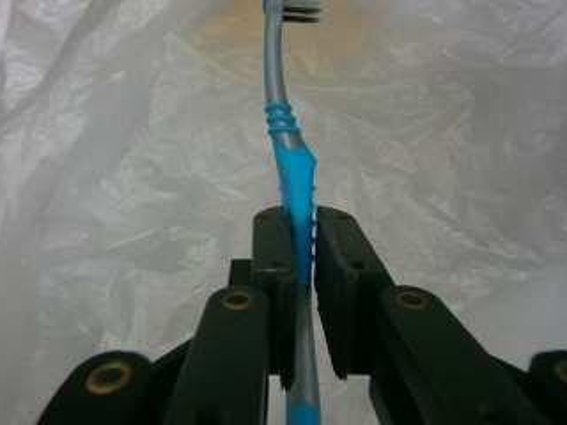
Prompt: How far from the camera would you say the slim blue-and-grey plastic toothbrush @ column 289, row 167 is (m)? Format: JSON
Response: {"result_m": 0.088}

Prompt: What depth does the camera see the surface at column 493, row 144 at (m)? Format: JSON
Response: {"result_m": 0.202}

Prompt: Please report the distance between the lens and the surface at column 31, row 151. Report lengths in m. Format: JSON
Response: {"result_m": 0.184}

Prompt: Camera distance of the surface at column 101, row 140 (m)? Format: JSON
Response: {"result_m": 0.190}

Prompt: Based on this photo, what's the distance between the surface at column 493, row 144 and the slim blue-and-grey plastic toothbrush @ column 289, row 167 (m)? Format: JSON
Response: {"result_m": 0.158}

